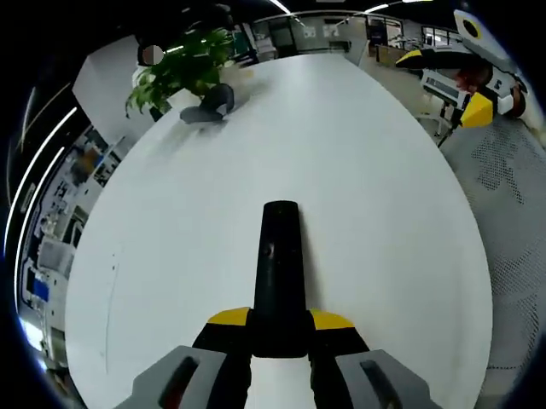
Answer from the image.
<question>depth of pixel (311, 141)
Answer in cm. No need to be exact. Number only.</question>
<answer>26</answer>
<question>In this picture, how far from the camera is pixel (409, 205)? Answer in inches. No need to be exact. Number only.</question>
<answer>7</answer>
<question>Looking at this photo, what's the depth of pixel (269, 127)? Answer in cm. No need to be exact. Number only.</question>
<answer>32</answer>
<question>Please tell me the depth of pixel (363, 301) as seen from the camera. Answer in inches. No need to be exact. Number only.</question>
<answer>5</answer>
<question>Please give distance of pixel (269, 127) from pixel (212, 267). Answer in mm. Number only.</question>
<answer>272</answer>
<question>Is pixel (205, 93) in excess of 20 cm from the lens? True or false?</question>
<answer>True</answer>
